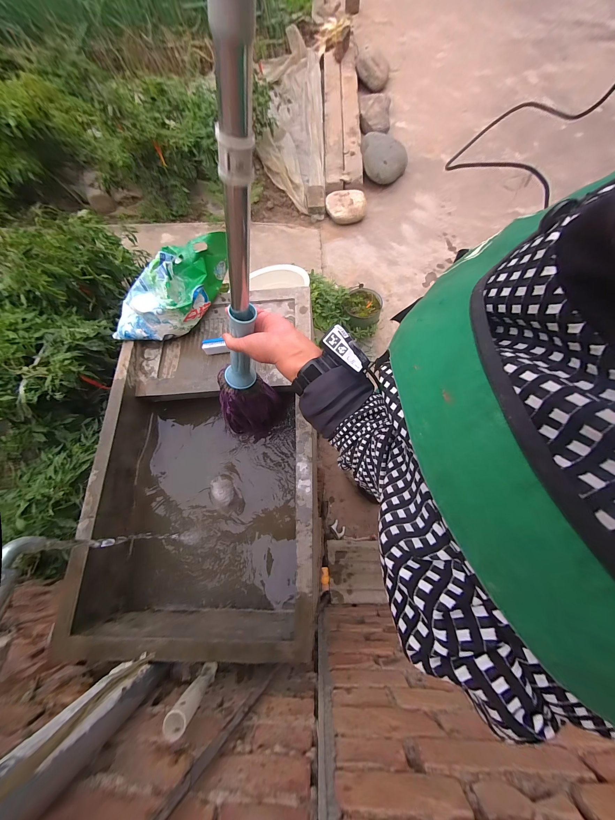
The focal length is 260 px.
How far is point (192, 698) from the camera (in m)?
0.436
